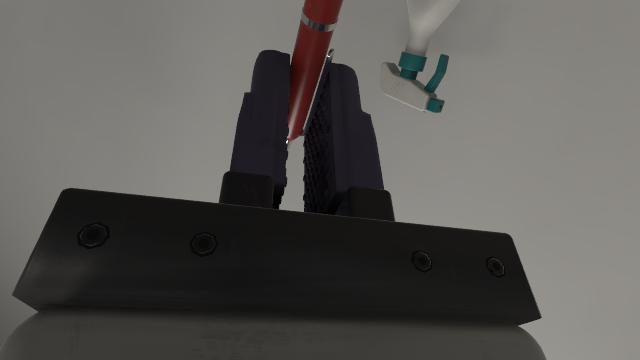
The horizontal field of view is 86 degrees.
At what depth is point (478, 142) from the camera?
59.2 centimetres

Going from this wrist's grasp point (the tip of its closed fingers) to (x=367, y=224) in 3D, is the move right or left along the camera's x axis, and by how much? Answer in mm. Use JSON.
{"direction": "right", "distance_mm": 18}

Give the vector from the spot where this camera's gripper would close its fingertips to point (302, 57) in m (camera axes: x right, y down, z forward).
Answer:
(0.003, -0.007, -0.025)

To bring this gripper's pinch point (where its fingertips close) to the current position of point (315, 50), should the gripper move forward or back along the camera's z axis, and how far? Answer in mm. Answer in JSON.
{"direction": "back", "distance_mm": 28}

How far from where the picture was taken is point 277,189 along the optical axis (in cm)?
8.3

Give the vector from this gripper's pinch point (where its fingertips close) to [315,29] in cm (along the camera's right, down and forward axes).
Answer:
(0.7, -1.1, -3.3)

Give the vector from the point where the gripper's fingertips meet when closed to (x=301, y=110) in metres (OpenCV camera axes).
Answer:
(0.002, 0.006, -0.008)

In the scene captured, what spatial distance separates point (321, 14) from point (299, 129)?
4.6 centimetres

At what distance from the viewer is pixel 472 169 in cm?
61.1

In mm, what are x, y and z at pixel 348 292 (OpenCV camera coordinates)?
(5, 21, 63)

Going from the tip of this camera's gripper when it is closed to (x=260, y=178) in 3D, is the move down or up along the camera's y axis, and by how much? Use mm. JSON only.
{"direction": "down", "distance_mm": 30}

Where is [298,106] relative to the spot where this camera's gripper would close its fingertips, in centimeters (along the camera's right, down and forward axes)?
(0.1, 0.5, -1.0)

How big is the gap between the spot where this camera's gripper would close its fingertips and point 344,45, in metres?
0.520

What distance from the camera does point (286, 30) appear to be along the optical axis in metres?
0.623

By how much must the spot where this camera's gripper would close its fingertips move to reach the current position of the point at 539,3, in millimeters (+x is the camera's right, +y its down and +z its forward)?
(329, -228, 374)

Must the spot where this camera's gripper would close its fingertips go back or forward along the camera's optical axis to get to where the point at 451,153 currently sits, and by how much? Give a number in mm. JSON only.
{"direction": "forward", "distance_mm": 485}

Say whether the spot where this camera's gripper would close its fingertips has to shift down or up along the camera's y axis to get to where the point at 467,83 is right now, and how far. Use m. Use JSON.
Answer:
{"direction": "up", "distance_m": 0.129}

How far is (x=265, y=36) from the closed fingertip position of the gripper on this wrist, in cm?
57.1
